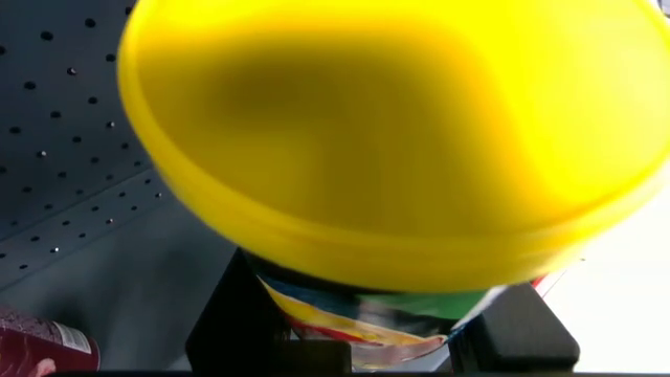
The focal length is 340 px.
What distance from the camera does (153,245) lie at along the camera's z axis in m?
0.332

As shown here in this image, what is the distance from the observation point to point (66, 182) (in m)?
0.288

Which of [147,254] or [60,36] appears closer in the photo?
[60,36]

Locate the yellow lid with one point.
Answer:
(397, 136)

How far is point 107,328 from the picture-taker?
0.931 feet

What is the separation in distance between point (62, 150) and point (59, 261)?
0.121m

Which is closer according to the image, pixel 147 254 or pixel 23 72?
pixel 23 72

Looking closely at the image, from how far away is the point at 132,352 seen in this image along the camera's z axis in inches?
10.75

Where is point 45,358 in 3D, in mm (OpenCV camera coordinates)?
(-189, 103, 216)

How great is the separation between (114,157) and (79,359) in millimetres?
164

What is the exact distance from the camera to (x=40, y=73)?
23.1cm

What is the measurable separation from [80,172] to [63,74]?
8.7 centimetres

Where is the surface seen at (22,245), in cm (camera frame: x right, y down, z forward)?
(-28.0, 4.2, 29.5)

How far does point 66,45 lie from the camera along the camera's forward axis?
0.231 metres

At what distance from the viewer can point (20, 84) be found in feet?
0.750

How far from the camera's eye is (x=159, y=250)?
1.077ft

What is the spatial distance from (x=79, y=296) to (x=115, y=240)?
5.9 cm
